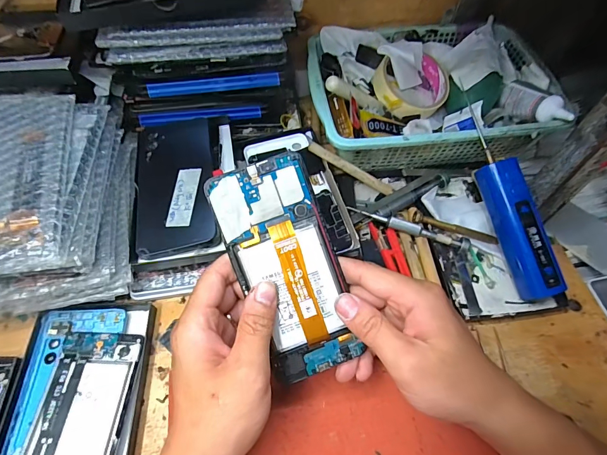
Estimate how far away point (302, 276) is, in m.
0.263
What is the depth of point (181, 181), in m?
0.365
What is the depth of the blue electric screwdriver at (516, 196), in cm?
35.6
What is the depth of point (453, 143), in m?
0.400
